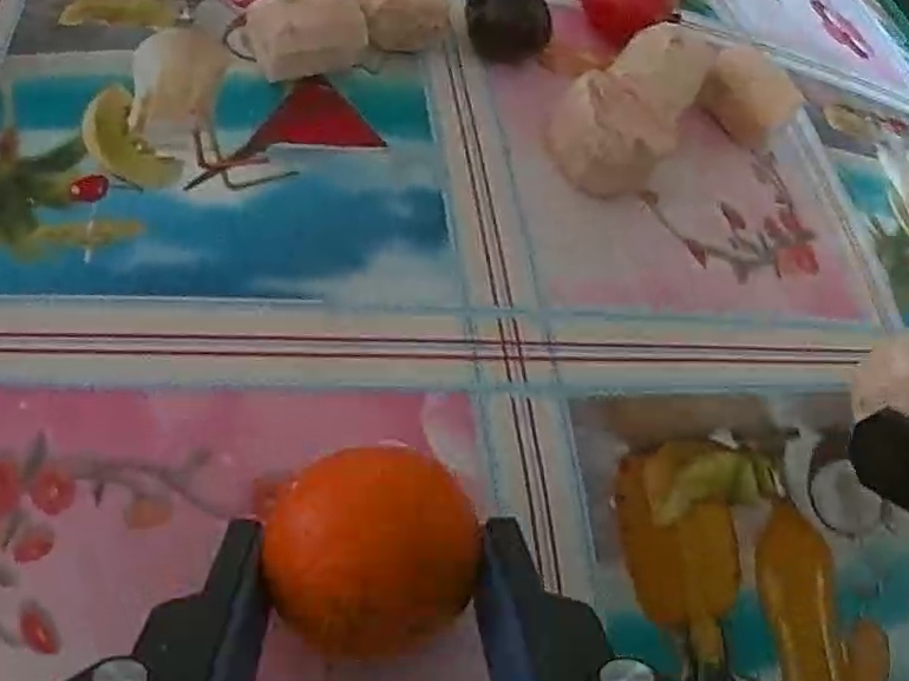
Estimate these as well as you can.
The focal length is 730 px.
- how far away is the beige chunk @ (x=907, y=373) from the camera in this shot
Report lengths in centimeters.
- I'd estimate 12.6 cm.
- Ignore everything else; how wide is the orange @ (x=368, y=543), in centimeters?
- Around 3.3 cm across.
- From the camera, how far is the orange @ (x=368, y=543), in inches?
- Close to 4.0 in.
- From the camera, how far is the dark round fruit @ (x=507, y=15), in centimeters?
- About 19.4 cm from the camera.
